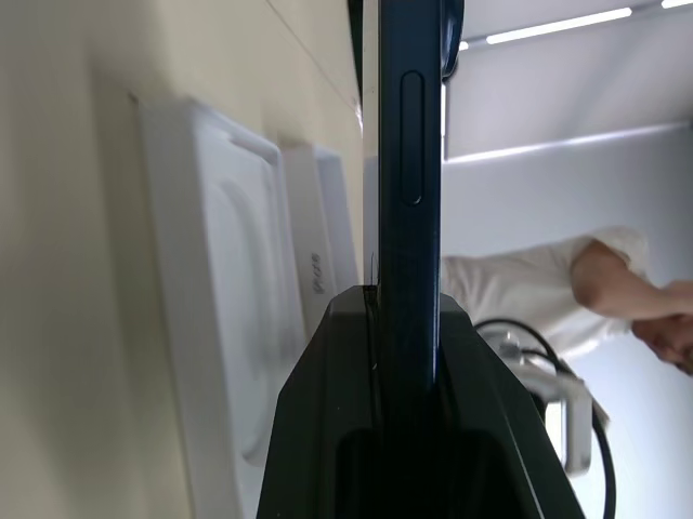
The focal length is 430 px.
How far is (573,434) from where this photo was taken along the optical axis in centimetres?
21.0

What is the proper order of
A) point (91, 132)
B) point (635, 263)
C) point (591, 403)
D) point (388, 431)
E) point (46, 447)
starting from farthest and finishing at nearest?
point (635, 263), point (591, 403), point (91, 132), point (46, 447), point (388, 431)

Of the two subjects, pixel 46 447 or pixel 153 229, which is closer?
pixel 46 447

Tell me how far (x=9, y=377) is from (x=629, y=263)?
1.087 meters

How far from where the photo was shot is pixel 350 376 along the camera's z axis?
6.3 centimetres

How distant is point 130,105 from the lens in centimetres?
15.7

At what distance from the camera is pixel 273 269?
0.862ft

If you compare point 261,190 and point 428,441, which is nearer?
point 428,441

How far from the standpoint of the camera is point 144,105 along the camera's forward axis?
6.48 inches

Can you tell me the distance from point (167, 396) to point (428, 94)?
140 millimetres

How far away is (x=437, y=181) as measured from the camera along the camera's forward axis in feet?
0.210

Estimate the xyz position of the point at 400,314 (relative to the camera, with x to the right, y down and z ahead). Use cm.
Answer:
(0.8, 0.8, 6.3)

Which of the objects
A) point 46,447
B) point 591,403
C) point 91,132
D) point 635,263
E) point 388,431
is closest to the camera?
point 388,431

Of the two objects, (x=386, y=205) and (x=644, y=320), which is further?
(x=644, y=320)

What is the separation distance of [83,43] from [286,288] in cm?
17.2

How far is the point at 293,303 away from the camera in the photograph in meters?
0.287

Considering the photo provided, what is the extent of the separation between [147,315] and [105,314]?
0.061 feet

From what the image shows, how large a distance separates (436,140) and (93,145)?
0.404 ft

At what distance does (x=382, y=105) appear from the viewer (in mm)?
65

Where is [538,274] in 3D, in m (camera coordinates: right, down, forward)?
(0.423, 0.033, 0.951)

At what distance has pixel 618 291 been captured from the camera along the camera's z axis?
91.5 cm

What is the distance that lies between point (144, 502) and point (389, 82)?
5.86 inches

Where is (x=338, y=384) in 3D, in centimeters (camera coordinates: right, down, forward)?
(-0.2, 1.8, 6.2)
